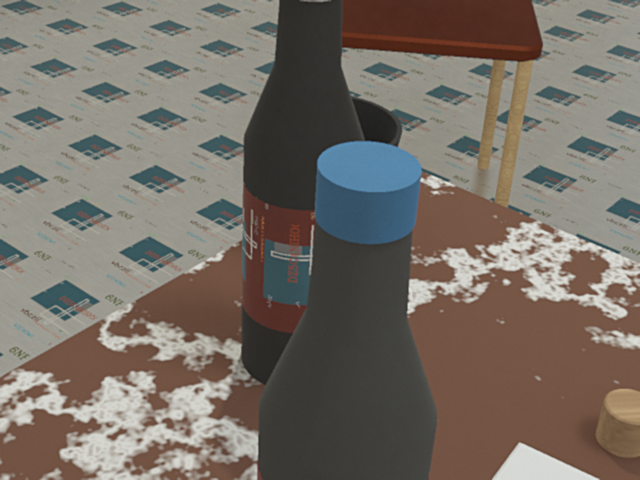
Compute the depth of the bottle at column 354, row 335 in camera coordinates. Use millimeters. No need to be exact. Answer: 308 millimetres.
Next, the distance between the bottle at column 354, row 335 and pixel column 631, row 318. Use millimeters. No need to be exact. Answer: 368 millimetres.
In this photo, does pixel column 324, row 15 lie less than 1000 millimetres from the point the shot was taken from? Answer: Yes.
Distance from pixel column 324, row 15 to pixel column 197, row 254? Use millimeters. No need to be exact. Answer: 1619 millimetres.
Tell me how far into the scene pixel column 631, row 318 sits, measured from the camera. Use millimeters. No need to be exact. Answer: 629 millimetres.
How long would a straight line from pixel column 236, row 306 to pixel column 253, row 230 be? Use millimeters. No need to be exact. Answer: 115 millimetres.
